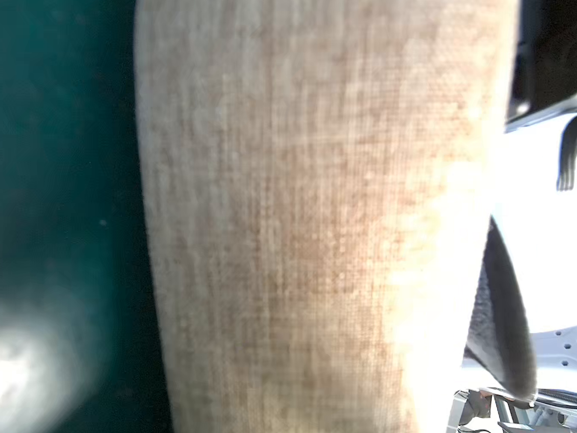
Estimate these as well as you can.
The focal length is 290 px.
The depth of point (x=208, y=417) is 6 cm.
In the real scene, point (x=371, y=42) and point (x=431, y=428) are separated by 7 cm, point to point.
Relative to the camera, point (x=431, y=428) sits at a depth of 6 cm.
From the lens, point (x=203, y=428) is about 6 cm away.
